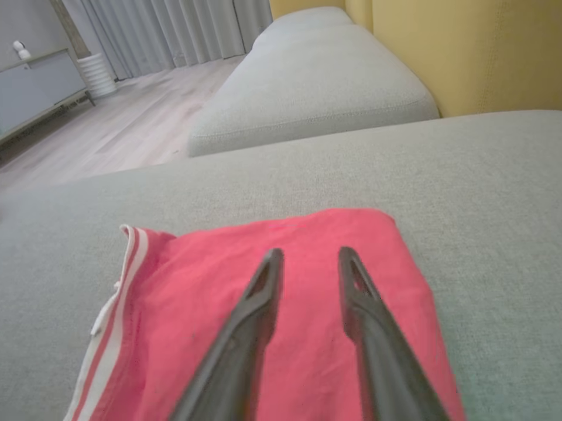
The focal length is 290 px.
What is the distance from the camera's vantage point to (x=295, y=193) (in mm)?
298

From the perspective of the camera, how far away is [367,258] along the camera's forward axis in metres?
0.174

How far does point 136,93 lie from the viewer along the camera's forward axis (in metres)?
3.039

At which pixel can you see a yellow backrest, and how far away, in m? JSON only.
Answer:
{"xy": [517, 47], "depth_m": 0.431}

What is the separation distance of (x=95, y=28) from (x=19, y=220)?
13.361ft

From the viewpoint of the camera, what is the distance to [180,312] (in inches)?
6.83

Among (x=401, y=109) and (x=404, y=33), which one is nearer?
(x=401, y=109)

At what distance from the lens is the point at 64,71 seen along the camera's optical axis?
267.1cm

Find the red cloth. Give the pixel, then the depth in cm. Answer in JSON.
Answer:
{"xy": [195, 303], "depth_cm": 17.6}

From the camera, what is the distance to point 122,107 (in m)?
2.616

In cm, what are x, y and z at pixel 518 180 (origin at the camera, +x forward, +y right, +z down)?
(25.0, 22.1, -2.8)

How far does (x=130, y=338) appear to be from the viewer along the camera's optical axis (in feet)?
0.569

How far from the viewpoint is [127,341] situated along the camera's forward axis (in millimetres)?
171

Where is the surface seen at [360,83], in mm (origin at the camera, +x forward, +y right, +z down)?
(647, 177, -281)

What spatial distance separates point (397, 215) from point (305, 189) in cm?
9.8

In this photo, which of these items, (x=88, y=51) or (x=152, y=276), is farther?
(x=88, y=51)

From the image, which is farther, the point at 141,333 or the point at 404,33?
the point at 404,33

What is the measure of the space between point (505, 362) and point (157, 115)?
2.386 metres

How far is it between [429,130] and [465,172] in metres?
0.115
